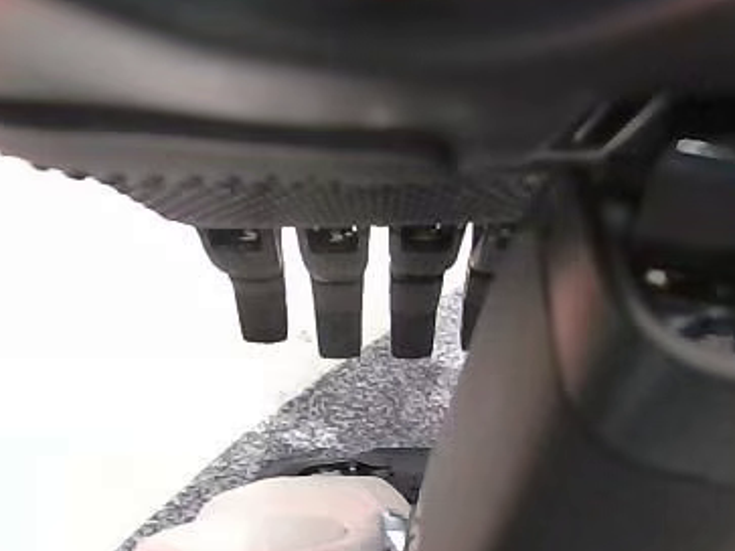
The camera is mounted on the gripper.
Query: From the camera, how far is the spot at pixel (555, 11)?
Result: 5 centimeters
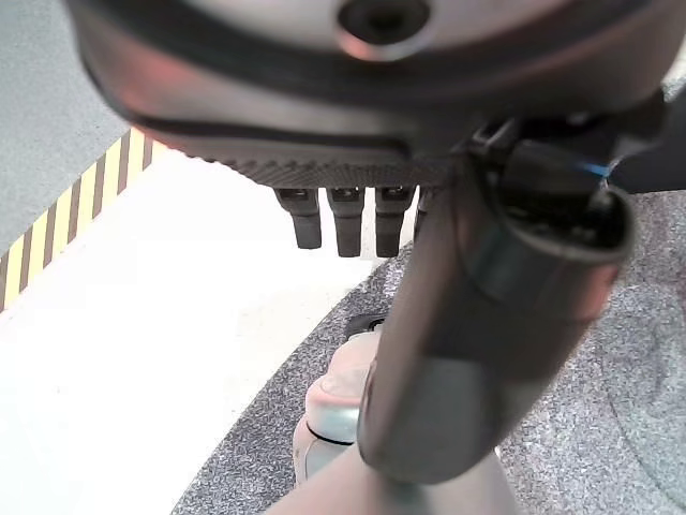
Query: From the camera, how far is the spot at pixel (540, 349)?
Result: 7 centimeters
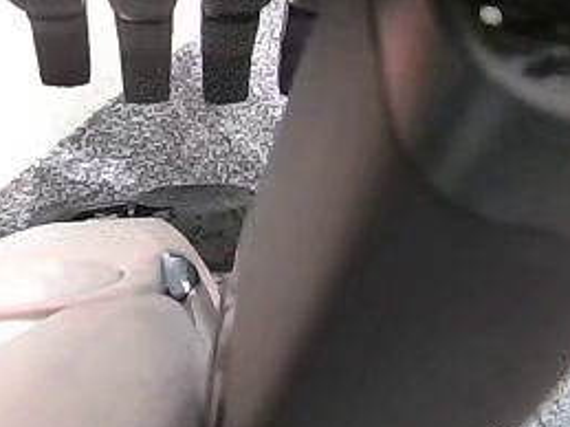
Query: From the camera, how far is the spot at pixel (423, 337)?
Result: 9 centimeters
